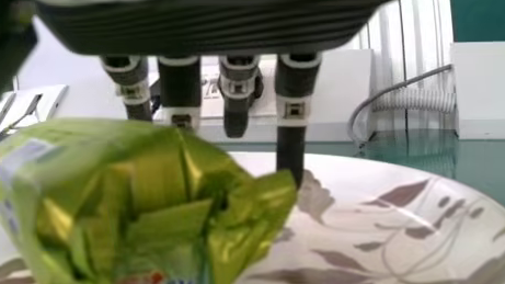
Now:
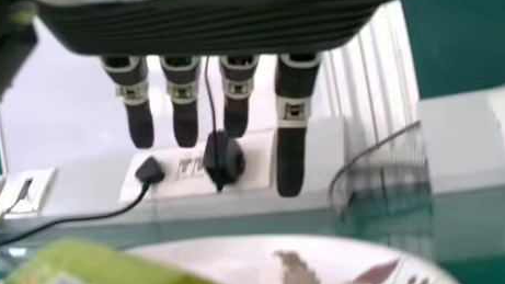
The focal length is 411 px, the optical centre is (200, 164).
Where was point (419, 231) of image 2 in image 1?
[444, 169]
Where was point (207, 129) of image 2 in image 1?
hidden
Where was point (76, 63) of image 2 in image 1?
out of view
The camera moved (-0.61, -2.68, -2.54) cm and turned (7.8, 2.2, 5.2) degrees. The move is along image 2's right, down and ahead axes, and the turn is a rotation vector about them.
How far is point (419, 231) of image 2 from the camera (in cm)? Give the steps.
Match in image 1: (444, 169)
Lens distortion: too large to triangulate
Depth by eye ~ 28.2 cm
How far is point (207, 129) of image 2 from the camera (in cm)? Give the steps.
Match in image 1: hidden, so can't triangulate
Depth by eye ~ 56.6 cm
